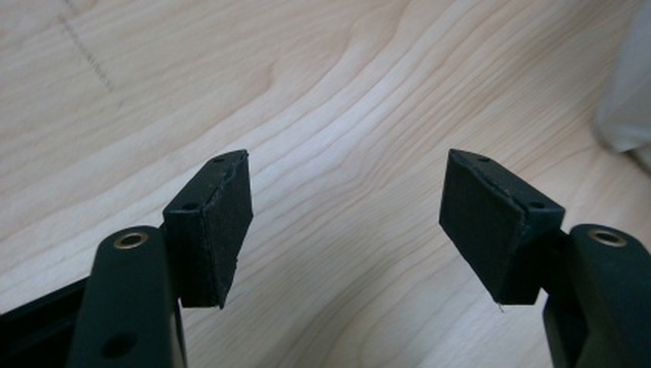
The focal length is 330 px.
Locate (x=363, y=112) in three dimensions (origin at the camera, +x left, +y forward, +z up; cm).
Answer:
(-1.8, 16.4, 3.5)

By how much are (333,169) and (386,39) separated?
0.09 m

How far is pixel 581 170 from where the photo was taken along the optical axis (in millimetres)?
159

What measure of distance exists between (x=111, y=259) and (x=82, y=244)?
7.7 centimetres

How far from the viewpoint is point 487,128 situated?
166 millimetres

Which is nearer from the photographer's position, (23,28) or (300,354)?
(300,354)

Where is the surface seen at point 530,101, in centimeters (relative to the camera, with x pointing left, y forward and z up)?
(-10.9, 17.6, 4.4)

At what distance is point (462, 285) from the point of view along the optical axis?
0.13 m

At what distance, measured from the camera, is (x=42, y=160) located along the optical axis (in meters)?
0.14

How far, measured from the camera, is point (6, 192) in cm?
13.1

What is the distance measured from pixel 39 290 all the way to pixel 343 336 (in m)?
0.11

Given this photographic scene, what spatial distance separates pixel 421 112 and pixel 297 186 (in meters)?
0.07

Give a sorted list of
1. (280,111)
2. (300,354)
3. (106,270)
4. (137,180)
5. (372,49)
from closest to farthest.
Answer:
(106,270), (300,354), (137,180), (280,111), (372,49)

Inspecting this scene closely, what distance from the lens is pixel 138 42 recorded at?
0.17 m

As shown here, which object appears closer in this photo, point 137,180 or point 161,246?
point 161,246

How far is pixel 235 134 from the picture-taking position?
15.2cm

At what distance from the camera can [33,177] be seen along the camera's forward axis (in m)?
0.14
